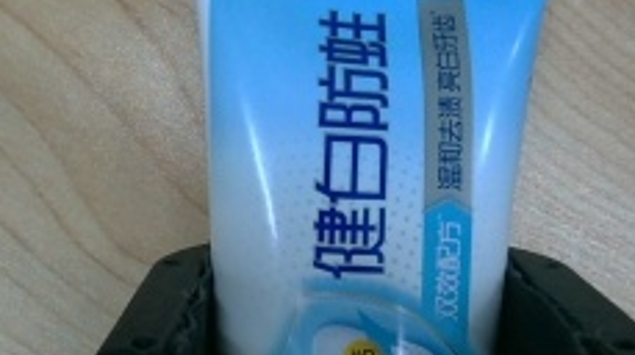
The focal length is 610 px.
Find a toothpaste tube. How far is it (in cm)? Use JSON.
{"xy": [372, 15], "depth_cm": 8.0}
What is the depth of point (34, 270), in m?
0.108
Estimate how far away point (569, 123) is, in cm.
10.5
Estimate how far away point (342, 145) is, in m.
0.076
